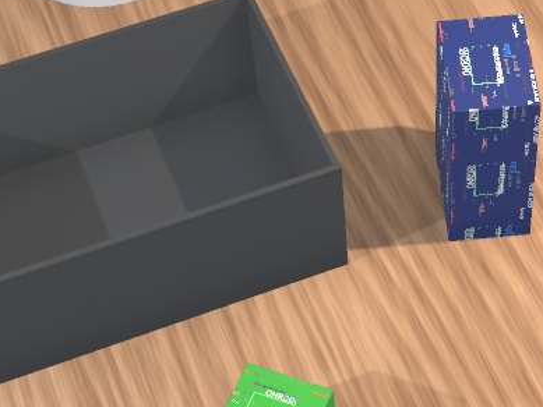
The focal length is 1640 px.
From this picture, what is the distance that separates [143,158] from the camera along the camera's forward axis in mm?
1363

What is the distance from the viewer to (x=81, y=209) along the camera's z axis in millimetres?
1334

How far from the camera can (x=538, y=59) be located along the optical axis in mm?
1402

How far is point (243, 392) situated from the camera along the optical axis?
113.6 centimetres

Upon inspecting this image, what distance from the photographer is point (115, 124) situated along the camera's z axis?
4.480ft

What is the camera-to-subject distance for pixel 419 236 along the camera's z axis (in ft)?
4.251

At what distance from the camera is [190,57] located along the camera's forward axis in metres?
1.338

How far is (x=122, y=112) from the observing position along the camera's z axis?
53.43 inches
